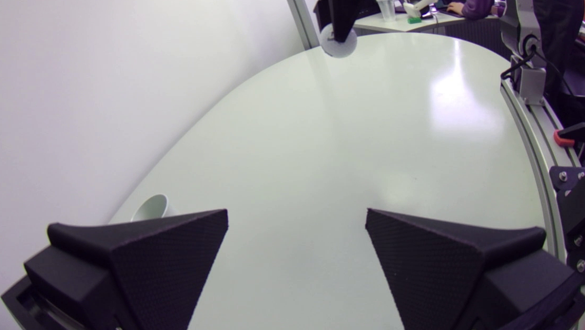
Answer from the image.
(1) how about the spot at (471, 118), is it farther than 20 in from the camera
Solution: No
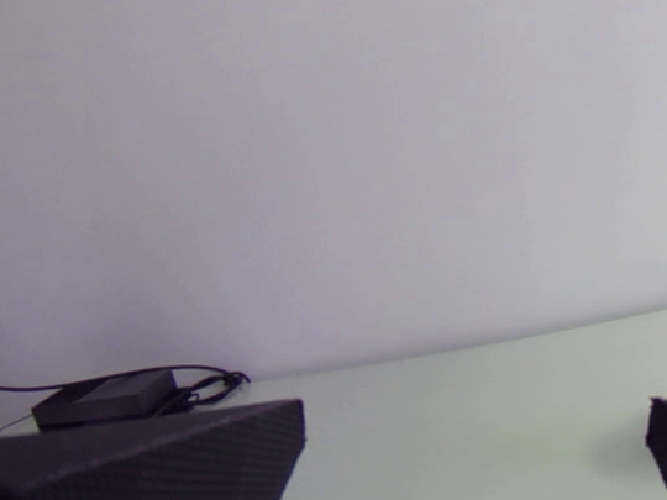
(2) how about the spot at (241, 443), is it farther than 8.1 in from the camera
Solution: No
